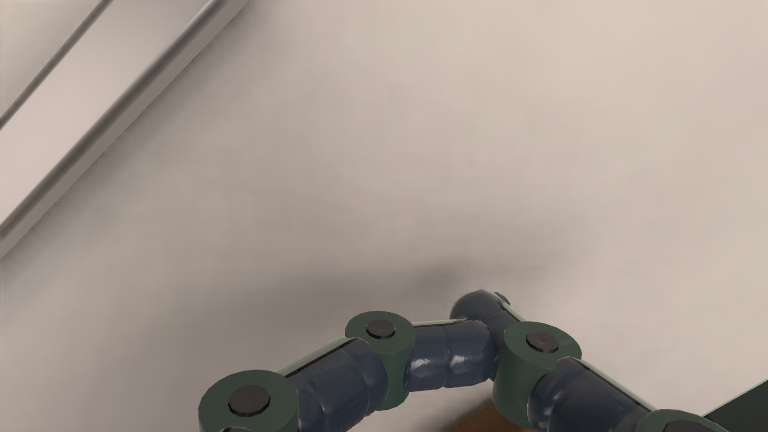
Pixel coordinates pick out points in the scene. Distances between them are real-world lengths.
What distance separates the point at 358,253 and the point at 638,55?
0.210ft

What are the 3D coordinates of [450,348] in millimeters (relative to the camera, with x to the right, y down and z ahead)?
(10, 20, 74)

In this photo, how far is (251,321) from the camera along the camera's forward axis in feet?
0.359

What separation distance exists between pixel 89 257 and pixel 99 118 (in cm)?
3.7

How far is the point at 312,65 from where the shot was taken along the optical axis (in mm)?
89

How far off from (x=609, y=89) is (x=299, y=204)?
0.062 meters

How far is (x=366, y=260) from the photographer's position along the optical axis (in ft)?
0.340

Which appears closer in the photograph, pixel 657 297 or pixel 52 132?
pixel 52 132

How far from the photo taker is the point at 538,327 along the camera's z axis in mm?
77

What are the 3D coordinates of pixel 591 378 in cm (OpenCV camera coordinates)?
(2.8, 2.2, 6.6)

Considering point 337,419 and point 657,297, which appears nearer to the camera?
point 337,419

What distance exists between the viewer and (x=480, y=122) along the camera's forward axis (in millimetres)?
93

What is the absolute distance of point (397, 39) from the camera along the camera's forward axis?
88 millimetres

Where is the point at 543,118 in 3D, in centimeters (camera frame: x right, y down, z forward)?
(3.0, -1.8, 9.3)

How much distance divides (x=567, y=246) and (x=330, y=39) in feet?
0.204

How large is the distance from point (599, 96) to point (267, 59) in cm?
6.1

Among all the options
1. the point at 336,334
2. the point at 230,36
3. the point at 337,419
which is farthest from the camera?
the point at 336,334

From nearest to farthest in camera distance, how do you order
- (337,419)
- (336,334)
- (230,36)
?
1. (337,419)
2. (230,36)
3. (336,334)

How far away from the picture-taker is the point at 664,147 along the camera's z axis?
0.095 metres

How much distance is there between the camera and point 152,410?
119 mm

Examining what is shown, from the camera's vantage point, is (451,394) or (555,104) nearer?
(555,104)

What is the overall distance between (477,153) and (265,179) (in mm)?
41

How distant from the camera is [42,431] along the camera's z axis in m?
0.121
